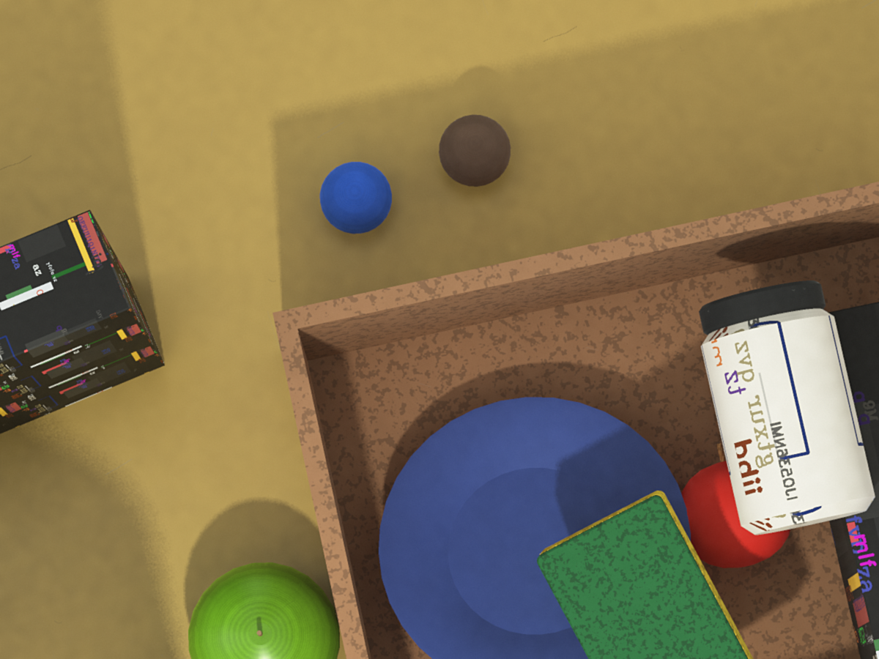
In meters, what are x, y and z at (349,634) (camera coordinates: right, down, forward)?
(-0.046, 0.156, 1.734)

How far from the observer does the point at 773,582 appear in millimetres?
1854

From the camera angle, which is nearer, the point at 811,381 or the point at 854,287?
the point at 811,381

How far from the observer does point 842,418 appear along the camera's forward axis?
1743 mm

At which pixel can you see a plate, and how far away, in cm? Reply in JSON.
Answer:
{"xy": [502, 520], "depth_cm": 183.2}

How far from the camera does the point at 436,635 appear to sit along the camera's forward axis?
5.908 ft

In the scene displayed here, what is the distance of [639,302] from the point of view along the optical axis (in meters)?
1.878

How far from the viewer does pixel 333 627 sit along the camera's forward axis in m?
1.802

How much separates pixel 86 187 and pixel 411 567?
28.5cm

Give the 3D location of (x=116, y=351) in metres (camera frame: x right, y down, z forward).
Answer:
(-0.169, 0.012, 1.776)

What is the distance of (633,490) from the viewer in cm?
182.6

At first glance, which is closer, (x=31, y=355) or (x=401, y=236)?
(x=31, y=355)

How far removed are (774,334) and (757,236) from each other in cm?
7.2

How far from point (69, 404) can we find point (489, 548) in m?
0.247

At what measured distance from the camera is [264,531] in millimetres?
1862

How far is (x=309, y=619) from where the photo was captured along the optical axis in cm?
178.8

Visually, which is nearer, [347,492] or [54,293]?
[54,293]

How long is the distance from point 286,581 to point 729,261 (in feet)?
0.982
